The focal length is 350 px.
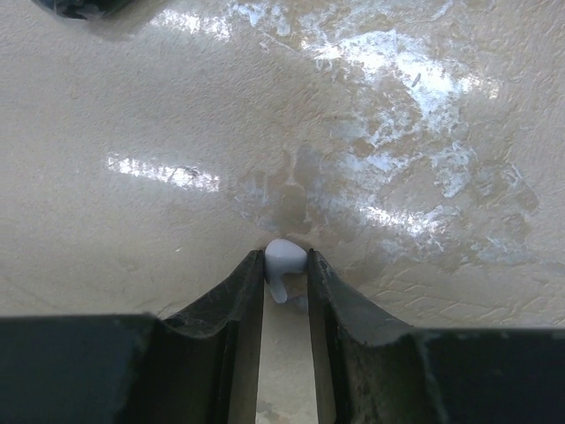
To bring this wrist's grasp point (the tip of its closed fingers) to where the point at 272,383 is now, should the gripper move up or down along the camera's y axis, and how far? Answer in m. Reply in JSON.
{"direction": "down", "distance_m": 0.067}

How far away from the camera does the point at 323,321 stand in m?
0.089

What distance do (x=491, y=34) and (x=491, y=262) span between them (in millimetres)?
90

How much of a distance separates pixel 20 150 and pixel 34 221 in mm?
31

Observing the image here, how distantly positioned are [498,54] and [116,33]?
0.138 meters

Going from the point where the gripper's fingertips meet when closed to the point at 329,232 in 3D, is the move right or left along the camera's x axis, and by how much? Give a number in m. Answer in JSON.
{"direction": "right", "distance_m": 0.018}

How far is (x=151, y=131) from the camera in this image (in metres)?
0.136

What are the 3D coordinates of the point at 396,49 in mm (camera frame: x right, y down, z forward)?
(38, -60, 123)

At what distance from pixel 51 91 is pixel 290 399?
0.177m

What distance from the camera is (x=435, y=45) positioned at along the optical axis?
0.122 m

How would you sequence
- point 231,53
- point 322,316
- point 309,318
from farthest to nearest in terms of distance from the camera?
point 309,318, point 231,53, point 322,316

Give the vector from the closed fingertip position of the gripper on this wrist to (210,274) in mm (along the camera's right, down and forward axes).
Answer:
(-34, 8, 7)

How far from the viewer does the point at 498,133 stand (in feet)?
0.429

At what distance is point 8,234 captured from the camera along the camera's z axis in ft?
0.505

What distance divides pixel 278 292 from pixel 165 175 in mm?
70

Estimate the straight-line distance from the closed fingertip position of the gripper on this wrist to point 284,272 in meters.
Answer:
0.006

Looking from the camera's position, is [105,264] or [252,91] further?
[105,264]

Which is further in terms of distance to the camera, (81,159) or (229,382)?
(81,159)

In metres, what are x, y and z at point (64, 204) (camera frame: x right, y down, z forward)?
(-0.097, -0.006, 0.148)

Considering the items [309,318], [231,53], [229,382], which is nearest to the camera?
[229,382]

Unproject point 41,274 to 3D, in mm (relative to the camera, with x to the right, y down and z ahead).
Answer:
(-116, 27, 160)

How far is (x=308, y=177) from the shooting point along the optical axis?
0.458 feet

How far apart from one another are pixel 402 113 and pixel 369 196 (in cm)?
3.4

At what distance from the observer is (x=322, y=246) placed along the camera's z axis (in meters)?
0.150

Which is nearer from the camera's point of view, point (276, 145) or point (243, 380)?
point (243, 380)

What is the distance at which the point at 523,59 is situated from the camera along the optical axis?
0.122 m

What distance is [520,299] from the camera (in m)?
0.154
